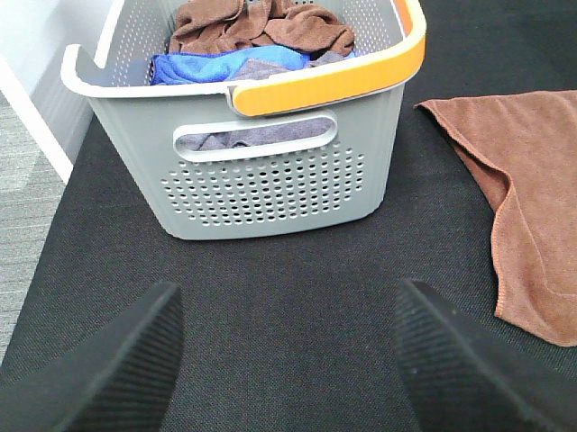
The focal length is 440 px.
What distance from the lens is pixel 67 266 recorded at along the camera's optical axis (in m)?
0.432

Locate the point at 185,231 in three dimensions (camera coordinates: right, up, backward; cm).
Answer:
(-9.6, -3.4, -42.2)

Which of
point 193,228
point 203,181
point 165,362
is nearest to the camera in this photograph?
point 165,362

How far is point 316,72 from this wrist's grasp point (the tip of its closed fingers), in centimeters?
20.0

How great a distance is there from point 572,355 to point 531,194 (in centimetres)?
15.9

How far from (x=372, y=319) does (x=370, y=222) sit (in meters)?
0.101

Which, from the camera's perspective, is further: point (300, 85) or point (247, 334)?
point (247, 334)

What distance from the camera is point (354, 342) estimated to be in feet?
1.192

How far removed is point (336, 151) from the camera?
357 millimetres

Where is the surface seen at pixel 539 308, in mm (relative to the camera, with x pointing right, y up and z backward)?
(204, -91, -363)

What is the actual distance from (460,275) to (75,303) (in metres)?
0.345

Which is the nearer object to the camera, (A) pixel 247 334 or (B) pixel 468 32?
(A) pixel 247 334

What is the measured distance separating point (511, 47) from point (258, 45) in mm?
340

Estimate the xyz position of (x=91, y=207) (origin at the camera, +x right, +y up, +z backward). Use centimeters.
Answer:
(-20.9, -1.2, -48.0)

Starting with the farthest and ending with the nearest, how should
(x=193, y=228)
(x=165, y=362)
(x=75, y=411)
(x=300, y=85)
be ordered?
(x=193, y=228) > (x=300, y=85) > (x=165, y=362) > (x=75, y=411)

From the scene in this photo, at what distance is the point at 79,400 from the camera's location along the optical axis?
0.066 m

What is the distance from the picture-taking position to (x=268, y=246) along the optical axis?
430 millimetres

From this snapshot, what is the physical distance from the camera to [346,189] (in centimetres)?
39.8

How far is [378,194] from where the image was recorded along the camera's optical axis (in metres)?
0.420

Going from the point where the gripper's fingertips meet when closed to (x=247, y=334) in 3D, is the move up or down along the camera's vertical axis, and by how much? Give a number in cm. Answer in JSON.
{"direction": "down", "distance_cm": 8.5}

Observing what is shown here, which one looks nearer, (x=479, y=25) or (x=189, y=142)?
(x=189, y=142)

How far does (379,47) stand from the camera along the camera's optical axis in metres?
0.454

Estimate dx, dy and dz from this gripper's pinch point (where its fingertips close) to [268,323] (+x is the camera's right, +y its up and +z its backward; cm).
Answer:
(-1.6, -7.7, -25.9)

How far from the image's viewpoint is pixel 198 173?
0.356m

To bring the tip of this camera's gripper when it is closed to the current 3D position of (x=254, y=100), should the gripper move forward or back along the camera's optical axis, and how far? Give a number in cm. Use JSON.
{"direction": "forward", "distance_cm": 17.0}

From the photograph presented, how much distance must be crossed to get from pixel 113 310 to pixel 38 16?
0.391 m

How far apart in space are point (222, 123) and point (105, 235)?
217 mm
